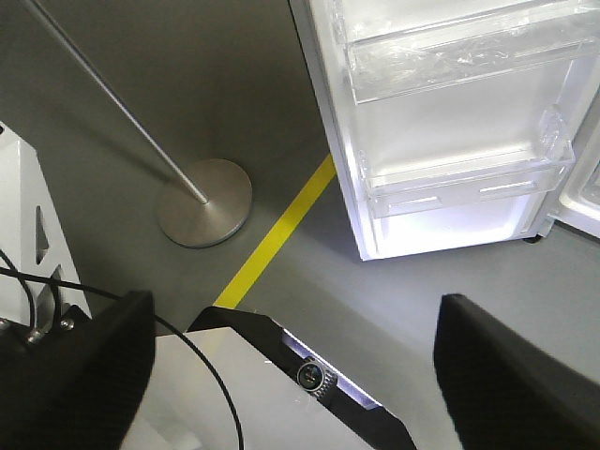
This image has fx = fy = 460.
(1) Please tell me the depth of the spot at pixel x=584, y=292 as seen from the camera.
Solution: 39.2 inches
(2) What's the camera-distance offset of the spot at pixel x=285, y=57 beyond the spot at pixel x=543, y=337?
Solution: 22.0 inches
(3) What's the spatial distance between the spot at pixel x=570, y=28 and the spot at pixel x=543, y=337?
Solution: 29.0 inches
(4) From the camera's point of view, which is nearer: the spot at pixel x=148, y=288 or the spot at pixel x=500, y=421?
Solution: The spot at pixel x=500, y=421
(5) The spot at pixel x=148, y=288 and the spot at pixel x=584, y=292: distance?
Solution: 40.9 inches
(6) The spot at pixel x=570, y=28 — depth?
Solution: 17.3 inches
